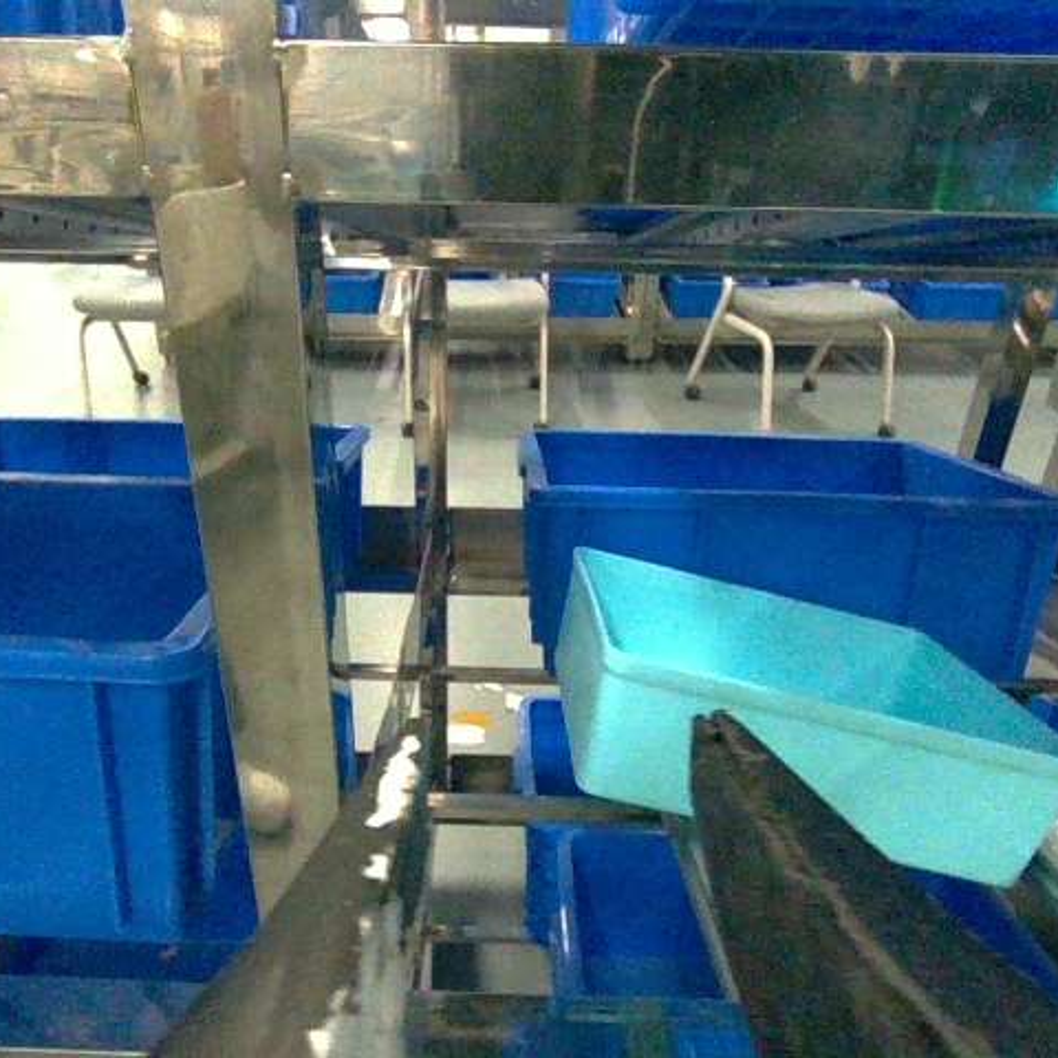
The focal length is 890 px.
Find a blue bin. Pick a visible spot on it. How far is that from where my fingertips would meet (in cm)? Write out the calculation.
Where the fingertips would meet: pixel (561, 750), depth ≈ 10.0 cm
Blue bin: pixel (911, 534), depth ≈ 76.8 cm
Forward = object depth − fingertip depth = 76.8 − 10.0 = 66.8 cm
Right of the fingertips ≈ 36.3 cm
Down from the fingertips ≈ -3.6 cm
Distance = √(forward² + right² + down²) = √(66.8² + 36.3² + (-3.6)²) = 76.1 cm
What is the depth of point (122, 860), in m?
0.430
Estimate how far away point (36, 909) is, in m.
0.444
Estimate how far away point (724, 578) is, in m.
0.788
